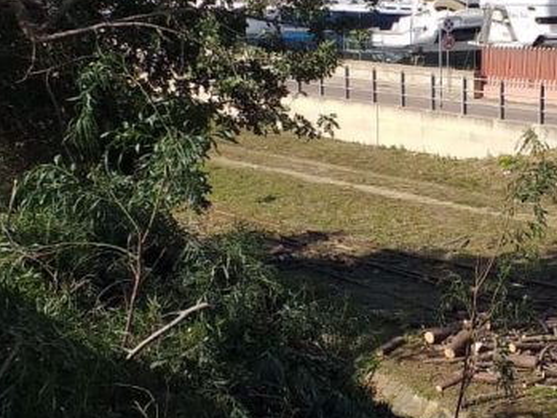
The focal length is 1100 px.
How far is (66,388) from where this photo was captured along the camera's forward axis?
695 centimetres

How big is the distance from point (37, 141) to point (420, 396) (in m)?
5.85

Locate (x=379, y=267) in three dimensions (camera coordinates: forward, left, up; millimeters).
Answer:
(18054, -1659, -961)

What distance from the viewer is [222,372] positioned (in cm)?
871

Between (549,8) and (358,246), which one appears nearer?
(358,246)

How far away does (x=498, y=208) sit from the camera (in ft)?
72.9

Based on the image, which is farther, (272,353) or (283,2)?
(283,2)

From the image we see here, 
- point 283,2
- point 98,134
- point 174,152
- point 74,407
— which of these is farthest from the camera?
point 283,2

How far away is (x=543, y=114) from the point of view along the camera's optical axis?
26.5m

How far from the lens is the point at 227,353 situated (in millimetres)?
9071

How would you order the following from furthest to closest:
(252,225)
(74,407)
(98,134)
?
1. (252,225)
2. (98,134)
3. (74,407)

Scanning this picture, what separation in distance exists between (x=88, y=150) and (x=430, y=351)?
5085 mm

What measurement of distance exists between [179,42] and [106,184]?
4646 mm

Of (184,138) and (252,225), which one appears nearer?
(184,138)

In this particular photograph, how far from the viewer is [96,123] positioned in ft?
37.1

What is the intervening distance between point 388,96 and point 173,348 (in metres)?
24.2

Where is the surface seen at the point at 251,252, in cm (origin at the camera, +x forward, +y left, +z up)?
(962, 23, -38)

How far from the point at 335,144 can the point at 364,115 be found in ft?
3.95

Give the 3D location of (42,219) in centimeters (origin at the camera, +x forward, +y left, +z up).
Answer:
(921, 193, -8)

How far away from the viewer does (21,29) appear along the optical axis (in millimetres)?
13483

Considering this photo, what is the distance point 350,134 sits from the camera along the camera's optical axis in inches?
1256

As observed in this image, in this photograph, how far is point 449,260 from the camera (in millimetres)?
18340

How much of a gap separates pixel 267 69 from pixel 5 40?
3.24 m
